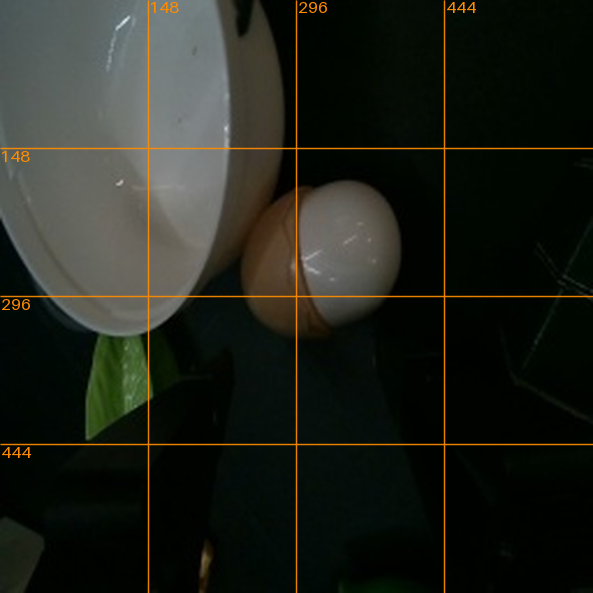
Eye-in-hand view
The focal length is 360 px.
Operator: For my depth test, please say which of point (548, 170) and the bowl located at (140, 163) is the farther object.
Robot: The bowl located at (140, 163)
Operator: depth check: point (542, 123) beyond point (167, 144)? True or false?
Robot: False
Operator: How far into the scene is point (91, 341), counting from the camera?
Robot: 23.5 cm
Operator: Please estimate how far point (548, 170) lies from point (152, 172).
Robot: 17.2 cm
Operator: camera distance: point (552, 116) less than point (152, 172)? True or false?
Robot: True
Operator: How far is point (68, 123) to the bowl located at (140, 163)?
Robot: 3.6 cm
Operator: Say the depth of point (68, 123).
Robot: 17.8 cm
